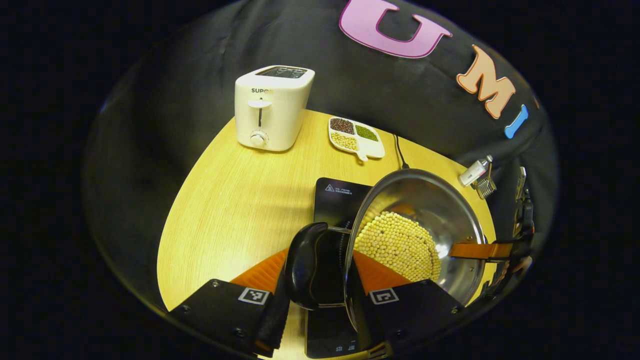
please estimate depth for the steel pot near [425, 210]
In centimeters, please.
about 21.5 centimetres
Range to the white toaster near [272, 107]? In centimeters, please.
about 21.8 centimetres
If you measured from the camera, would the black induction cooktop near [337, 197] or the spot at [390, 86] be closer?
the black induction cooktop near [337, 197]
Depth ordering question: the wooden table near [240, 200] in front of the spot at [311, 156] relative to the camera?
yes
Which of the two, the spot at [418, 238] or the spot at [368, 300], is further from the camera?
the spot at [418, 238]
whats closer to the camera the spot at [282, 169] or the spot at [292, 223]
the spot at [292, 223]
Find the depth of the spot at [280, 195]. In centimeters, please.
about 25.0 centimetres
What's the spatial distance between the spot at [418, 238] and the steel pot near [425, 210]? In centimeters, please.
about 5.2 centimetres
